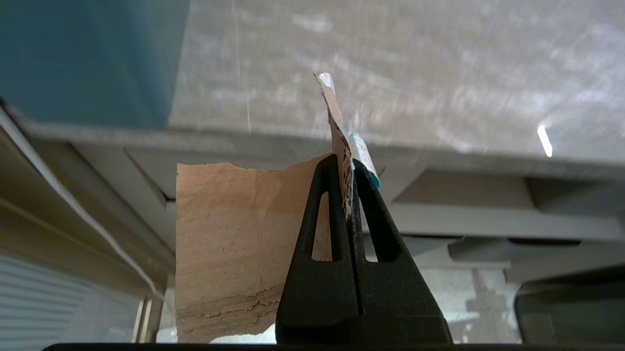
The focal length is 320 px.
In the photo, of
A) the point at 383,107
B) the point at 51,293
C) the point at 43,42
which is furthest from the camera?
the point at 51,293

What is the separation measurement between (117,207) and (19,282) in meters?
0.157

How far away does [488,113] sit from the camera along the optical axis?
288 mm

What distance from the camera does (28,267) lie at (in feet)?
1.498

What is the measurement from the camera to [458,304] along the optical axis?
1127mm

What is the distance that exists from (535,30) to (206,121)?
15.26 inches

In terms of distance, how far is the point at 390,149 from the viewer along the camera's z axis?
0.858 ft

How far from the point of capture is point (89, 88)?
0.631 feet

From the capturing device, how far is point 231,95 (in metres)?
0.246

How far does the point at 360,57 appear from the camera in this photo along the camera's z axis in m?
0.291

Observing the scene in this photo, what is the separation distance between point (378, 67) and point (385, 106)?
4.6 cm

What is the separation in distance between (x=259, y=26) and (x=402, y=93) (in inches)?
5.61

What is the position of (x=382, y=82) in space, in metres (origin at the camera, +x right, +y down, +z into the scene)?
(0.062, -0.086, 0.281)

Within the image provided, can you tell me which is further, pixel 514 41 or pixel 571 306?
pixel 571 306

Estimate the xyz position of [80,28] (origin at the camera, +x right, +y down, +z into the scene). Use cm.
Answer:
(-11.1, -7.3, 15.1)

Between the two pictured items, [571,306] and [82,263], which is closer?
[82,263]

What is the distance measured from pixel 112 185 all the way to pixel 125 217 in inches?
3.70

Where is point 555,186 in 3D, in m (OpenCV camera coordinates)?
(0.579, 0.018, 0.746)

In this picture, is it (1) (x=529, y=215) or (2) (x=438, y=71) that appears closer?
(2) (x=438, y=71)

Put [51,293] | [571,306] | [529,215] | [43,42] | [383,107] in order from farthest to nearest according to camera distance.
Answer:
[571,306]
[529,215]
[51,293]
[383,107]
[43,42]

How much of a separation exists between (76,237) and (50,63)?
44.1 cm

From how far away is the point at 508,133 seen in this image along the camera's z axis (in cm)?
28.1

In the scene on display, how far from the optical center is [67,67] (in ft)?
0.577
